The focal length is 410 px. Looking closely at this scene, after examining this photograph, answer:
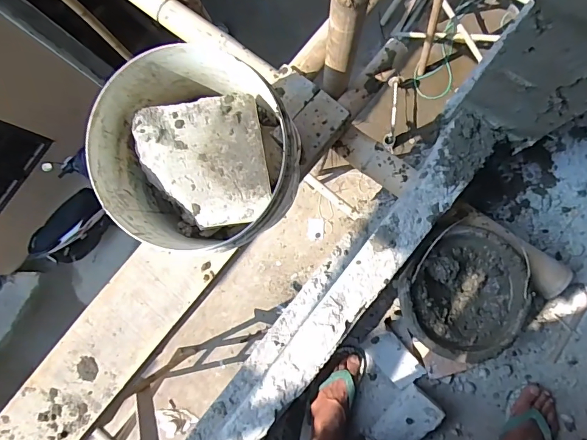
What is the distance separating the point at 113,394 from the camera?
88.3cm

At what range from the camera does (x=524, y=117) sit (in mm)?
657

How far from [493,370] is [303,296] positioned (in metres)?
0.460

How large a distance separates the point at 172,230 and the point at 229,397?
0.514m

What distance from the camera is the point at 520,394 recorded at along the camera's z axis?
907 millimetres

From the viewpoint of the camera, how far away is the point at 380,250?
75.4cm

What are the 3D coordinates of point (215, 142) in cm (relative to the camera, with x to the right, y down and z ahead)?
(-12.2, -12.1, 63.9)

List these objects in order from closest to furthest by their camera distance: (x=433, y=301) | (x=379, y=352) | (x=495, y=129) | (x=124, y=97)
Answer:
(x=124, y=97) → (x=495, y=129) → (x=433, y=301) → (x=379, y=352)

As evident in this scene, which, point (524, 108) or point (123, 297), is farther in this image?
point (123, 297)

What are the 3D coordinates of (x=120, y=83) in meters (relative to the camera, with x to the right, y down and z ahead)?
(-0.251, -0.198, 0.594)

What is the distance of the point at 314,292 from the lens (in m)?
0.973

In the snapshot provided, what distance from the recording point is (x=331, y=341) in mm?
757

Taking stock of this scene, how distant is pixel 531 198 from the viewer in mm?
949

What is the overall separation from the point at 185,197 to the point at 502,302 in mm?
645

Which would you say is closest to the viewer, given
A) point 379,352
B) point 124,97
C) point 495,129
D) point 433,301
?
point 124,97

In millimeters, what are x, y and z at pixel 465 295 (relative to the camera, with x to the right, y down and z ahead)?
(351, 153, 844)

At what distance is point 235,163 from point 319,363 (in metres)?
0.394

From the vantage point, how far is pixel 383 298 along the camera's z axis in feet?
3.189

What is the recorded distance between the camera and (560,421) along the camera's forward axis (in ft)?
2.978

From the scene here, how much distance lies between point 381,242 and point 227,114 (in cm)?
35.2

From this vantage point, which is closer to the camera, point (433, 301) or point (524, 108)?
point (524, 108)

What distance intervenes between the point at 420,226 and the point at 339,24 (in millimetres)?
370
